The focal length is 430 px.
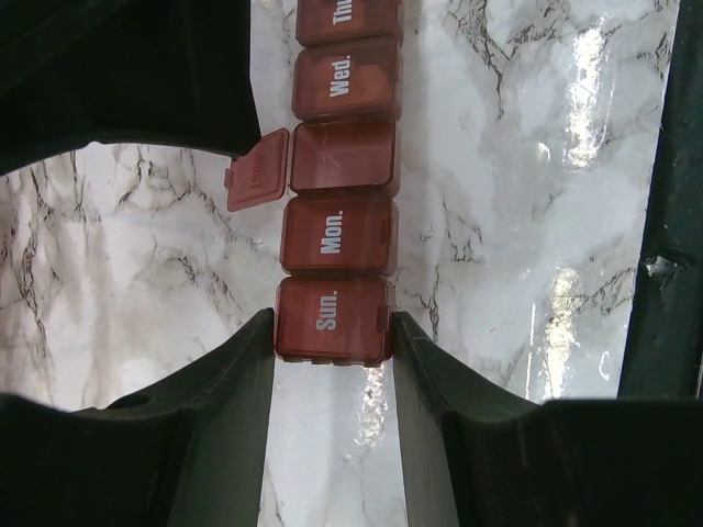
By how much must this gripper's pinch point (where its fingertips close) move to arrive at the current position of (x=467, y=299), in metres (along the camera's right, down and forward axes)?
(0.056, -0.005, 0.039)

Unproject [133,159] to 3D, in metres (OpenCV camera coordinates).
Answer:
(-0.114, -0.056, 0.220)

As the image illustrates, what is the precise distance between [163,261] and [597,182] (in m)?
0.205

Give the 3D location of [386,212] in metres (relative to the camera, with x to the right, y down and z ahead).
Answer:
(0.010, -0.018, 0.138)

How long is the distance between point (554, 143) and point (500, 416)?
147mm

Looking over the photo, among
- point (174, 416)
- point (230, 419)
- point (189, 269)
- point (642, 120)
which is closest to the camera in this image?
point (174, 416)

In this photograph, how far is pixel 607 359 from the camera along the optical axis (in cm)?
17.8

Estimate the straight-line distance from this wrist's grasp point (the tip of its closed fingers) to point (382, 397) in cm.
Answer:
6.9

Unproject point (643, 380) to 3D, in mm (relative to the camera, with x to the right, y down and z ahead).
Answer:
(121, 47, 178)

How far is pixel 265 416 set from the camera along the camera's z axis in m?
0.128

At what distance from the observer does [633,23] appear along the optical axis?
0.166m

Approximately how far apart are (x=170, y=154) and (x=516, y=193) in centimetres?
16.6

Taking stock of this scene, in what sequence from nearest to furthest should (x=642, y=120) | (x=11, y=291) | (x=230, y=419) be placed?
(x=230, y=419) → (x=642, y=120) → (x=11, y=291)

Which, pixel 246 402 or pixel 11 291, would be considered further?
pixel 11 291

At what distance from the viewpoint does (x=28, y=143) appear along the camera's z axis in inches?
3.27

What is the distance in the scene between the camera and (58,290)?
237 millimetres

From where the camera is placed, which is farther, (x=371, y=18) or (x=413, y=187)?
(x=413, y=187)

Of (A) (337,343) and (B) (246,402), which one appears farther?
(A) (337,343)

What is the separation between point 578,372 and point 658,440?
0.552ft

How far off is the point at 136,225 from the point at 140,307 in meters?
0.043

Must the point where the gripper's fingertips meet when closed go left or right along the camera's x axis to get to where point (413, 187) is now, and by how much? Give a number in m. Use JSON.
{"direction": "right", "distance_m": 0.032}

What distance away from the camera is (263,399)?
0.123 metres

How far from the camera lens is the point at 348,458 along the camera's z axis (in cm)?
20.7

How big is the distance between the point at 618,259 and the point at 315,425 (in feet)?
0.506

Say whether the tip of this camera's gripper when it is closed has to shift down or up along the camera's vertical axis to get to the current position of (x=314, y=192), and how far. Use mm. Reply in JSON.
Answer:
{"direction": "up", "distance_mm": 45}

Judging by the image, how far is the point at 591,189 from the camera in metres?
0.174

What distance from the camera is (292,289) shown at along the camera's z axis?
0.142 metres
